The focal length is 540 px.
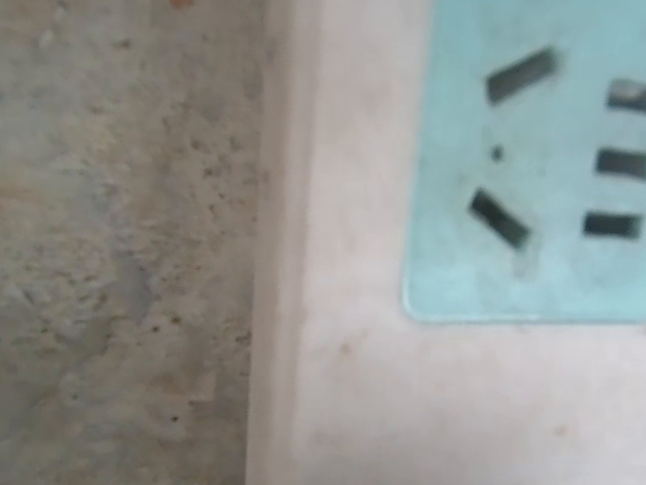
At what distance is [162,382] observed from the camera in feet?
0.279

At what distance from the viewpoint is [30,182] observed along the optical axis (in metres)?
0.077

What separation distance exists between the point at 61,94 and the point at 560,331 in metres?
0.068

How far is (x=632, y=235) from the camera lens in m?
0.056

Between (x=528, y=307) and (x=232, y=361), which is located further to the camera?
(x=232, y=361)

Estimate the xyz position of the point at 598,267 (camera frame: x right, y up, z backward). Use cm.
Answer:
(3.1, -0.3, -5.7)

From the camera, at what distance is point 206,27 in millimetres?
76

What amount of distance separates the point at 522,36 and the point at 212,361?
0.062 meters

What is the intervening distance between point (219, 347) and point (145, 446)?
1.9cm

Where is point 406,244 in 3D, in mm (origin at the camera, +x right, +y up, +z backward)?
(9, 0, -53)

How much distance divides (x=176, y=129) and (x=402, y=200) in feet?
0.128

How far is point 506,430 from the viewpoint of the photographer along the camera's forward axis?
2.32 inches

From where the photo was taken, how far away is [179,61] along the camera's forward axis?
0.077m

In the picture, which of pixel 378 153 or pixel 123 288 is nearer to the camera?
pixel 378 153

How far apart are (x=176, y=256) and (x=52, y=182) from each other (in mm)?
18

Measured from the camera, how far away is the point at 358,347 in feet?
0.180

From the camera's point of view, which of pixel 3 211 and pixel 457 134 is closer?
pixel 457 134

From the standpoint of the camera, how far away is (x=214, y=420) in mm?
88

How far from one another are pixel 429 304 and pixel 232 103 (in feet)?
0.135

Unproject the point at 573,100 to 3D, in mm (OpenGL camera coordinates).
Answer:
(26, 13, -53)

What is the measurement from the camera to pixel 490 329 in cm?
5.6
